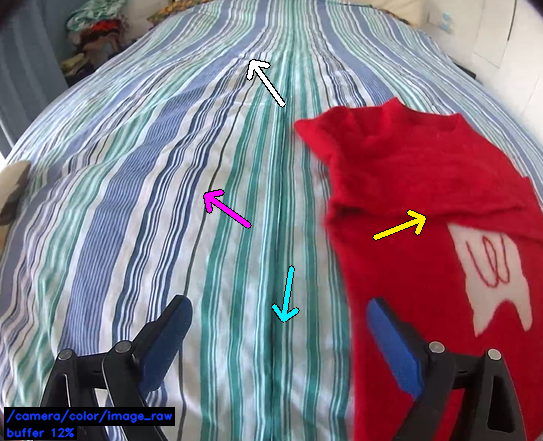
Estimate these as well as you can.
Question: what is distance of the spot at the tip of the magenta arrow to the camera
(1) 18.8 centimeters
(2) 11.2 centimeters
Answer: (1) 18.8 centimeters

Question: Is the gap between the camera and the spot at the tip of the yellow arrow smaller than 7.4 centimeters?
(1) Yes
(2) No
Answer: (2) No

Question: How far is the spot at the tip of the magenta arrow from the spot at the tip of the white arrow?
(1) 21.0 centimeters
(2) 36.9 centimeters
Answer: (2) 36.9 centimeters

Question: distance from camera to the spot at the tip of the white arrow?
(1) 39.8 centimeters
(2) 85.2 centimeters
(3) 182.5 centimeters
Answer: (1) 39.8 centimeters

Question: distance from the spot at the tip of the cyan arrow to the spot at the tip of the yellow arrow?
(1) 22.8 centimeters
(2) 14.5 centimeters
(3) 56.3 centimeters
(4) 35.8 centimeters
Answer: (2) 14.5 centimeters

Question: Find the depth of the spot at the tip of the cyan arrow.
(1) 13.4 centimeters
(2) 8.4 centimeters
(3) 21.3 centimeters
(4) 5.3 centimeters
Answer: (1) 13.4 centimeters

